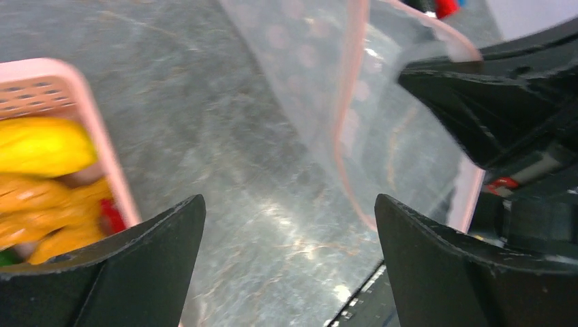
### how far do the fingers have to go forward to get to the basket at (45, 88)
Around 7.8 centimetres to go.

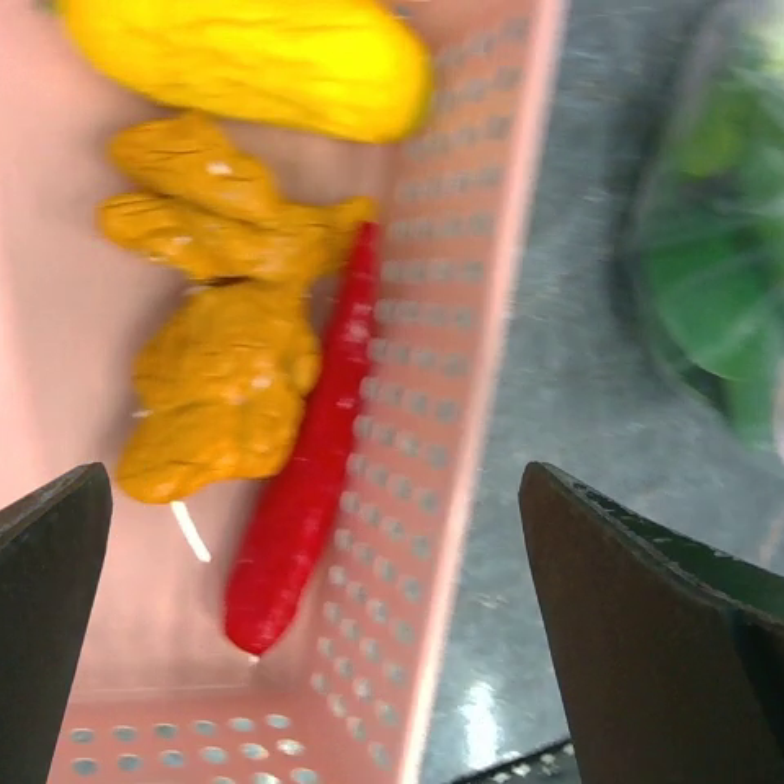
### how far do the fingers have to go forward to get to the red chili at (286, 538)
Around 4.4 centimetres to go.

